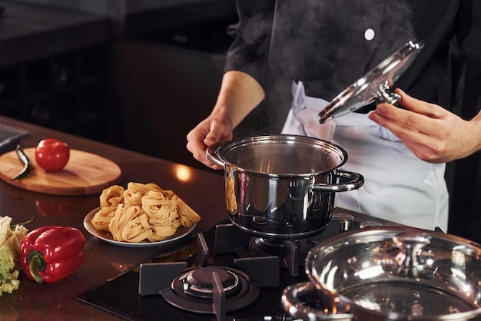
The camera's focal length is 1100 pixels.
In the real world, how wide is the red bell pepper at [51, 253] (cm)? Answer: Looks like 9.1 centimetres.
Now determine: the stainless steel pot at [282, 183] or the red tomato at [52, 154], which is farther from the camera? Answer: That would be the red tomato.
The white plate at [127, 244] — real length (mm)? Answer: Around 192 millimetres long.
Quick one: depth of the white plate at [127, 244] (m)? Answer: Depth: 1.963 metres.
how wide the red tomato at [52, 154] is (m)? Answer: Approximately 0.070 metres.
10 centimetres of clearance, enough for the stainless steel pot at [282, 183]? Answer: no
